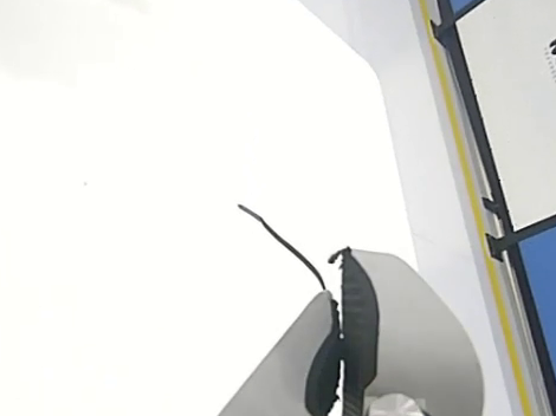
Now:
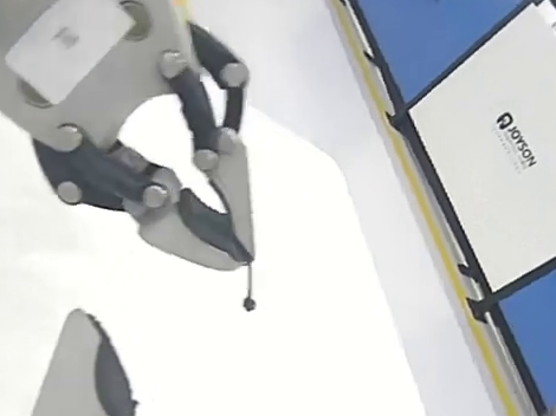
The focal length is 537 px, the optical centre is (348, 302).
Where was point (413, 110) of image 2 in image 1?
[460, 21]
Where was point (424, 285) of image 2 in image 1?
[445, 215]
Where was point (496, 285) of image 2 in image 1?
[518, 224]
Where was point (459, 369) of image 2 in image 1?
[467, 303]
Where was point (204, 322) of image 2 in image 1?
[216, 235]
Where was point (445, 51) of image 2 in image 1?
out of view
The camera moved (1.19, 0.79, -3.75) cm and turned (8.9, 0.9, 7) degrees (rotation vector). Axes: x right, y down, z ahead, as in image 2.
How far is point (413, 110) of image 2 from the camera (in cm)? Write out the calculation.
Same point in image 1: (460, 21)
Lens distortion: small
With the camera's turn undone = (460, 21) rotated by (-8.9, -0.9, -7) degrees = (416, 110)
Disparity in x = 416 - 413 = 3 px, too small to triangulate
Depth ≈ 318.0 cm
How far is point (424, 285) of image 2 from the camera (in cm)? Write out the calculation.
Same point in image 1: (445, 215)
Lens distortion: small
With the camera's turn undone = (445, 215) rotated by (-8.9, -0.9, -7) degrees = (429, 289)
Disparity in x = 429 - 424 = 5 px, too small to triangulate
Depth ≈ 236.8 cm
